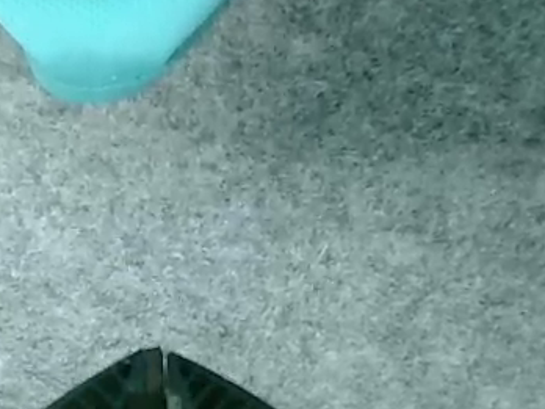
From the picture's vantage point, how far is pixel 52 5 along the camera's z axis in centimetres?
13.4

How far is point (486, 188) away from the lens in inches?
7.23

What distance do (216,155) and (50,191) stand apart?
4.3cm

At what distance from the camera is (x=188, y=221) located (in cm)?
18.0

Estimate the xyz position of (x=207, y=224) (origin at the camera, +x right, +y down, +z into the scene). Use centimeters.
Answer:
(-1.7, 0.5, 18.0)

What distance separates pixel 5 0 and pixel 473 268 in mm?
131

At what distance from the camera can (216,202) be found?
7.03 inches

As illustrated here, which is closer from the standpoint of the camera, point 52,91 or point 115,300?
point 52,91

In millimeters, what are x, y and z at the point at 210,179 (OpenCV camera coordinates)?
(-15, -6, 176)

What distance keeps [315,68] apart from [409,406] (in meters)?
0.099

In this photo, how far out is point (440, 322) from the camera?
19.5 centimetres

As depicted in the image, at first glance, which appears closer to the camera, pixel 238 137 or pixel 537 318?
pixel 238 137

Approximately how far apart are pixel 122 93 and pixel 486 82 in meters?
0.085

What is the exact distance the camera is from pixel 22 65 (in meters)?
0.163

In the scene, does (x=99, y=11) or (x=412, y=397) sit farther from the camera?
(x=412, y=397)

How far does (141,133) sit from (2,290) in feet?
0.187

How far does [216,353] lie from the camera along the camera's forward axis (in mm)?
193

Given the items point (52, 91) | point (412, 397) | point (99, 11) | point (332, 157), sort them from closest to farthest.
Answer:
point (99, 11) < point (52, 91) < point (332, 157) < point (412, 397)

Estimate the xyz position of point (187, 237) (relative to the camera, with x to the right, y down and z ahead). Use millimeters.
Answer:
(-22, 8, 181)

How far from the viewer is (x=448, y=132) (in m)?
0.178

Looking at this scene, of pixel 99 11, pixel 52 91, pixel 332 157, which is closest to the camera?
pixel 99 11

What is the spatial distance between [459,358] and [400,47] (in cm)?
8.6

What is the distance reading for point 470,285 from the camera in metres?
0.192
